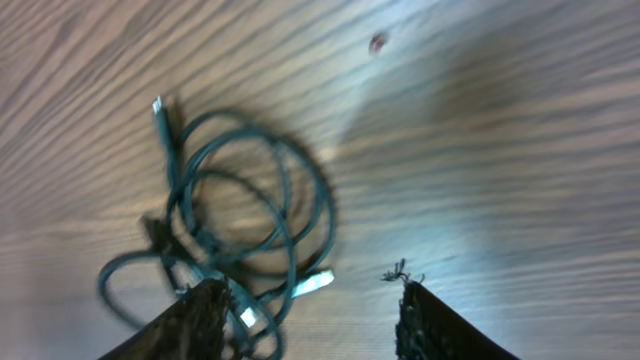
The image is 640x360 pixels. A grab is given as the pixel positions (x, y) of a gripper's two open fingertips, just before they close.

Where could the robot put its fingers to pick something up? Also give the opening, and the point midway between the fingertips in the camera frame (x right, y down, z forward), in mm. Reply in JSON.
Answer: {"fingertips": [[189, 132], [218, 173]], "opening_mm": 29, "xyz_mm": [-67, -15, 193]}

